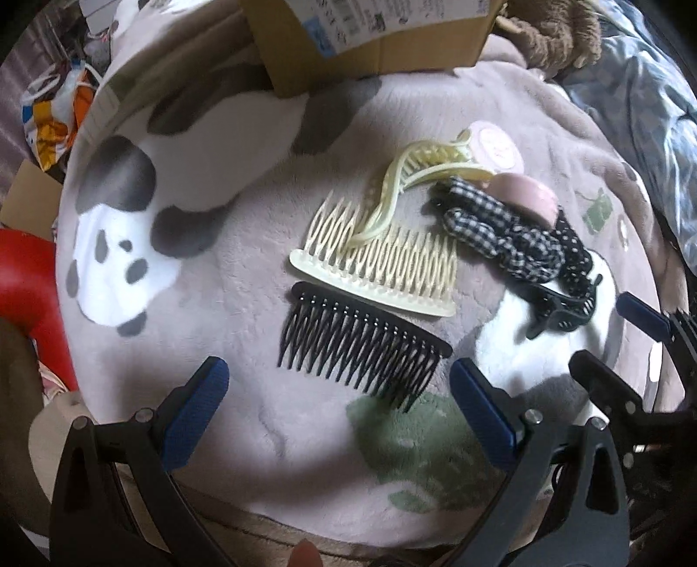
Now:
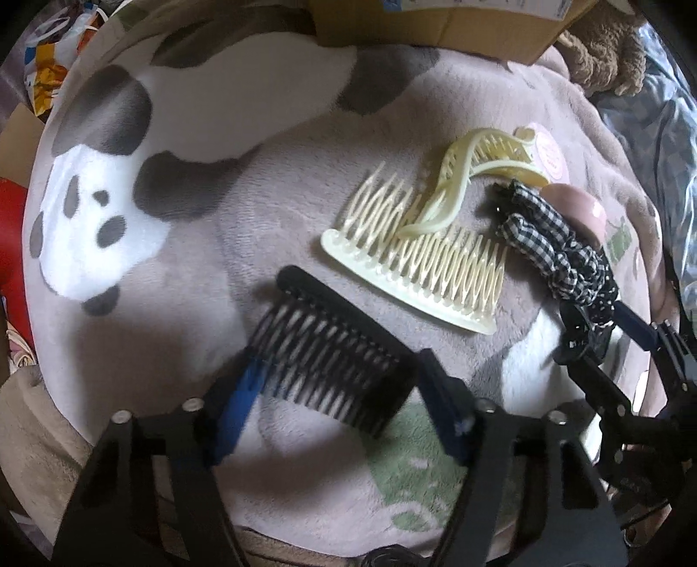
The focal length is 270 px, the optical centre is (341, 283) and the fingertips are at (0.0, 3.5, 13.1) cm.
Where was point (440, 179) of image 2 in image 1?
[382, 194]
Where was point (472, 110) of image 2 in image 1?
[411, 127]
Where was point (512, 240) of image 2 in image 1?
[451, 231]
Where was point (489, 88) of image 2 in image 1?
[428, 101]
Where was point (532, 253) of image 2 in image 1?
[470, 241]
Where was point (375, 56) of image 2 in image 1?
[322, 100]
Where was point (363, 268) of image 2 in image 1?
[327, 275]
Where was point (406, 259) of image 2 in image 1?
[362, 263]
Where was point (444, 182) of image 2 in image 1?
[384, 196]
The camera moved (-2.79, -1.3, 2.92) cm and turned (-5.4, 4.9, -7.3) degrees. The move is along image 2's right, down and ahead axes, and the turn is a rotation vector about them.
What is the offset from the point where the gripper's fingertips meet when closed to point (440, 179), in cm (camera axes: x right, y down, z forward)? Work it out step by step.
In image 1: (382, 194)
Lens distortion: too large to triangulate
Estimated depth ≈ 11.5 cm
Right of the camera ≈ 4.7 cm
Down from the camera ≈ -4.9 cm
From the fingertips = (right, down, depth) - fingertips = (4.7, -4.9, 11.5) - (0.0, 3.5, 13.1) = (4.7, -8.4, -1.6) cm
Between the fingers? no
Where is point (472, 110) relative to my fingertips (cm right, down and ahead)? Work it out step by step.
In image 1: (411, 127)
Lens distortion: too large to triangulate
Estimated depth ≈ 12.2 cm
Right of the camera ≈ 7.8 cm
Down from the camera ≈ -10.3 cm
From the fingertips = (right, down, depth) - fingertips = (7.8, -10.3, 12.2) - (0.0, 3.5, 13.1) = (7.8, -13.8, -0.9) cm
Between the fingers? no
